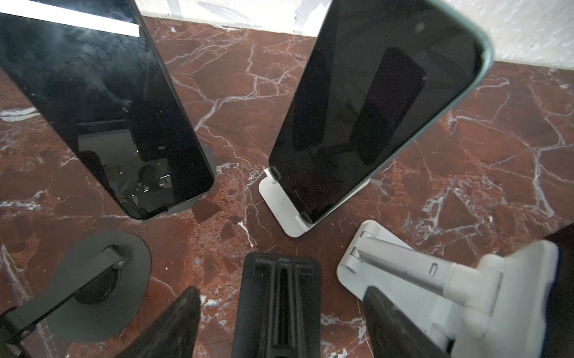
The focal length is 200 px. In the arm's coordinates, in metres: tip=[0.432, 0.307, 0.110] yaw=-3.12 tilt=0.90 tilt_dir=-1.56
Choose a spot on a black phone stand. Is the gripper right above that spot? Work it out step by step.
Black phone stand: at (278, 323)
Where the gripper would land: (280, 288)
Gap right in the image ≈ -0.002 m
Gap up in the image ≈ -0.007 m
Image right, in the arm's axes = (cos(yaw), sin(yaw)) = (cos(-3.12), sin(-3.12)) = (-1.000, -0.022)
Image up, in the arm's axes = (-sin(yaw), cos(yaw)) = (0.022, -1.000)
Move = gap right · image right + gap up · image up = -0.002 · (-1.000, -0.022) + (-0.007) · (0.022, -1.000) = (0.002, 0.007) m
Target = tip + move = (0.432, 0.307) + (0.002, 0.007) = (0.434, 0.314) m
Length of the move = √(0.002² + 0.007²) = 0.007 m
Lined up (within 0.02 m)? 0.007 < 0.02, so yes
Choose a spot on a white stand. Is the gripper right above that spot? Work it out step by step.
White stand: at (294, 225)
Where the gripper would land: (280, 288)
Gap right in the image ≈ 0.012 m
Gap up in the image ≈ 0.052 m
Image right, in the arm's axes = (cos(yaw), sin(yaw)) = (cos(-3.12), sin(-3.12)) = (-1.000, -0.022)
Image up, in the arm's axes = (-sin(yaw), cos(yaw)) = (0.022, -1.000)
Move = gap right · image right + gap up · image up = 0.012 · (-1.000, -0.022) + 0.052 · (0.022, -1.000) = (-0.011, -0.052) m
Target = tip + move = (0.432, 0.307) + (-0.011, -0.052) = (0.421, 0.255) m
Length of the move = √((-0.011)² + (-0.052)²) = 0.053 m
Lined up (within 0.02 m)? 0.053 ≥ 0.02, so no
